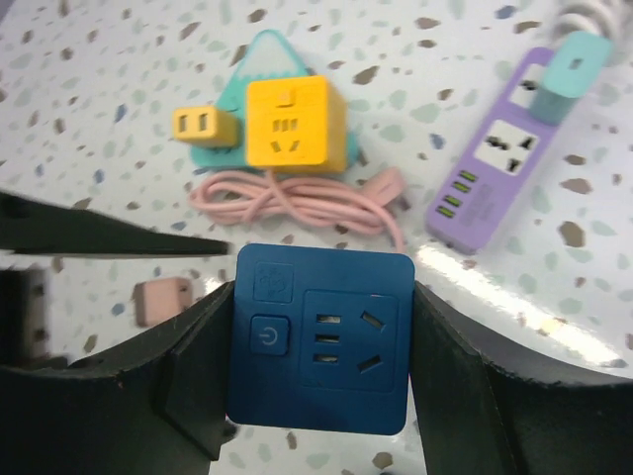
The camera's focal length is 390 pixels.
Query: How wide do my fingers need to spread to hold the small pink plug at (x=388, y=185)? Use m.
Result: The small pink plug at (x=388, y=185): about 0.03 m.
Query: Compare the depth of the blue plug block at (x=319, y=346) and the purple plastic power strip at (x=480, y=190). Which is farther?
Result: The purple plastic power strip is further.
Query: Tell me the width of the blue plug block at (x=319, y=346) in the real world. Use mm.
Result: About 56 mm across.
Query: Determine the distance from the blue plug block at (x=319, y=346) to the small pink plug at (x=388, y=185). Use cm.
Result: It's about 20 cm.
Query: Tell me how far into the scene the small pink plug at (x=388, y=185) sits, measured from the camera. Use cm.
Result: Maybe 30 cm.
